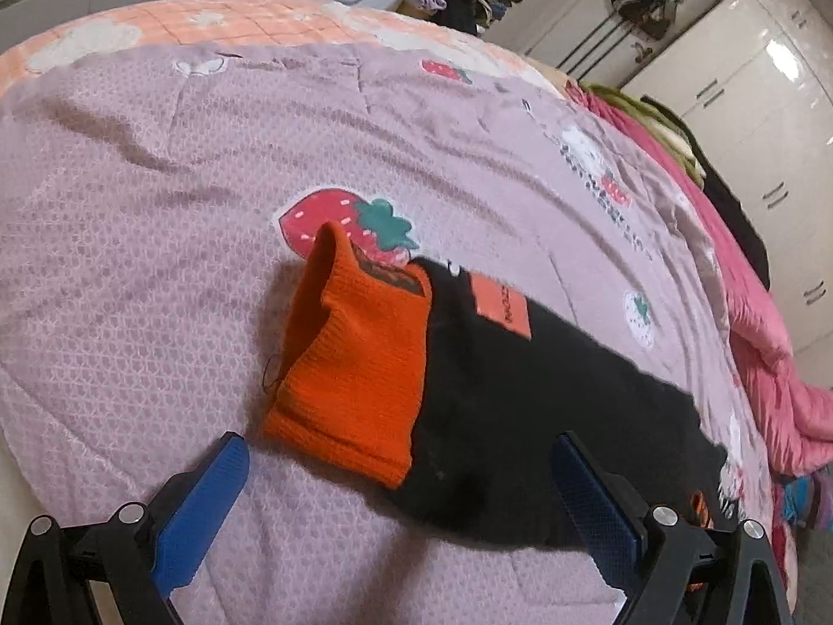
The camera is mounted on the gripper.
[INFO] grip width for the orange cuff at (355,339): 50 mm
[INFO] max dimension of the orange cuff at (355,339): 71 mm
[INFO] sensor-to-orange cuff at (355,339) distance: 117 mm
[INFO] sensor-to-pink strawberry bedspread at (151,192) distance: 118 mm
